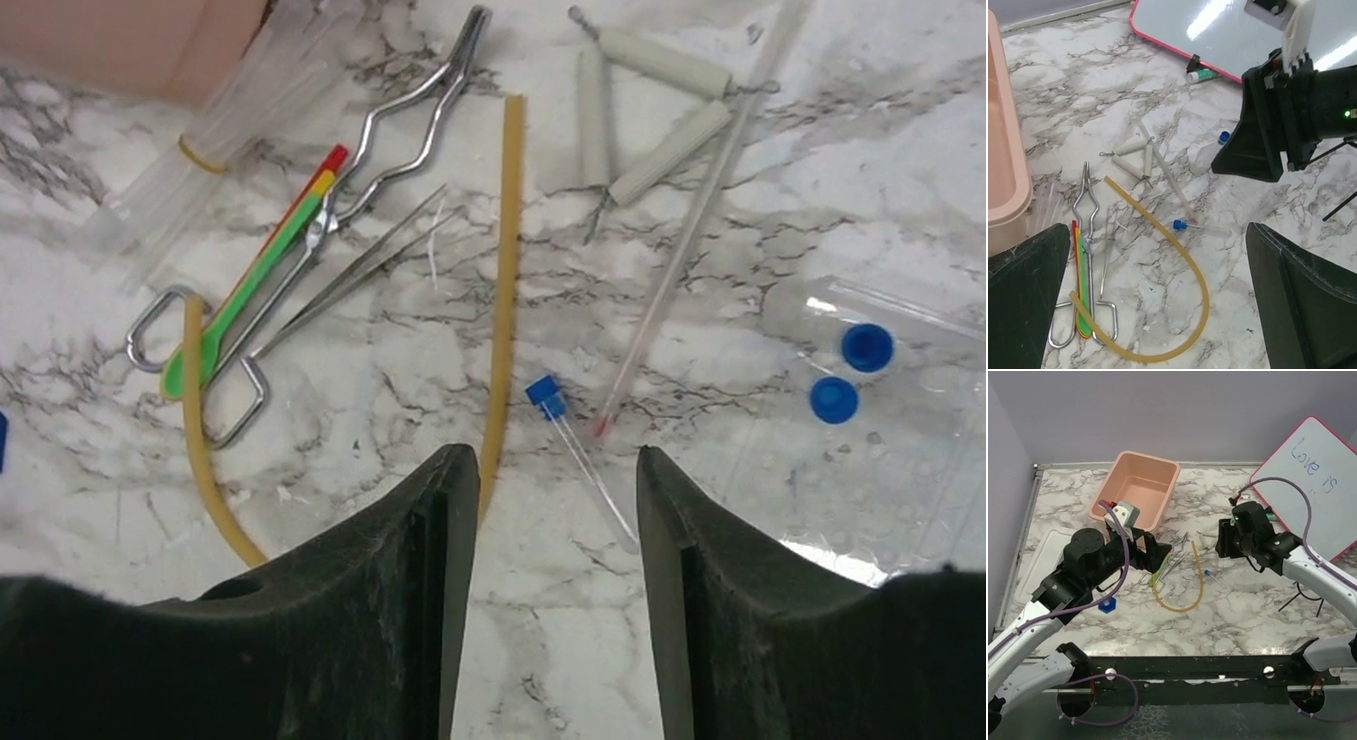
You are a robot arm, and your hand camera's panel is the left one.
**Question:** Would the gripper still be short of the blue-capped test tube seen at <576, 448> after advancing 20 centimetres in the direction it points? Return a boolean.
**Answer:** False

